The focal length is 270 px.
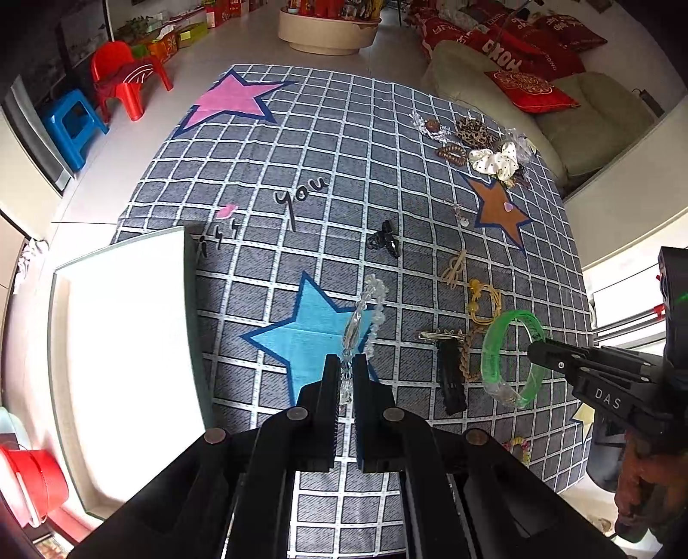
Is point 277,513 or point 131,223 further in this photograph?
point 131,223

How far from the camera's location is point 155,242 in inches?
7.30

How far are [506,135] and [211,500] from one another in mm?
569

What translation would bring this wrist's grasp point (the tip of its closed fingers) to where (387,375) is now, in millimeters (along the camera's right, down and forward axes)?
(34, 33, 84)

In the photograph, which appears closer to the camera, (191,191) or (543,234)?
(191,191)

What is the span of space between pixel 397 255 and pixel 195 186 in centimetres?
22.5

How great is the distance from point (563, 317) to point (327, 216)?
0.342 m

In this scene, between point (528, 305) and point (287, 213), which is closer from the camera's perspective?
point (287, 213)

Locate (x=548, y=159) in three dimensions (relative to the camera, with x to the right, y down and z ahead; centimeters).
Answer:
(78.3, -52.5, 71.3)

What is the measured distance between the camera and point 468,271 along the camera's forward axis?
0.263m

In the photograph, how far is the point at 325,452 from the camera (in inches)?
2.47

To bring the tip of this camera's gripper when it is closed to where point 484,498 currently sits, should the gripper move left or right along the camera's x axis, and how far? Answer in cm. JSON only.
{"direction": "right", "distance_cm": 3.1}

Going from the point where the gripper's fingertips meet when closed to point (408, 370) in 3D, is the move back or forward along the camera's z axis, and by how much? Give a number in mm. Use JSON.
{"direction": "forward", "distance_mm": 88}

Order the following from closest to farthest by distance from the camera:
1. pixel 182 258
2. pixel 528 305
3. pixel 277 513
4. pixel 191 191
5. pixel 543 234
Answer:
1. pixel 277 513
2. pixel 182 258
3. pixel 191 191
4. pixel 528 305
5. pixel 543 234

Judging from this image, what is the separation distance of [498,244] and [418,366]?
0.186 metres

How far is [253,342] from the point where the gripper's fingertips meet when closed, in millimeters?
103

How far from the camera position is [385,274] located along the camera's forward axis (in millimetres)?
242

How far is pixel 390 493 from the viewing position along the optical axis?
18.1cm

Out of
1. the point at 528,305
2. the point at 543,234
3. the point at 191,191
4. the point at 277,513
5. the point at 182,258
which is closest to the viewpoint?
the point at 277,513

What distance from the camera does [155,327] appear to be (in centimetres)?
18.2

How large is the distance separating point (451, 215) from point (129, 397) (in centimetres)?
37.9

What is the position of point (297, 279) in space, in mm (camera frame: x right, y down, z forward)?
(-43, -13, 225)

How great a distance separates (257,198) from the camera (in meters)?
0.242

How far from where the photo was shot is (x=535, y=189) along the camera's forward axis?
355 millimetres

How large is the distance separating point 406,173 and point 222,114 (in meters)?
0.265

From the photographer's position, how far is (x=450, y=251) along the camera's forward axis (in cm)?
26.6

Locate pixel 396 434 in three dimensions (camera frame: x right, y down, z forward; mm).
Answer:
(14, 40, 68)
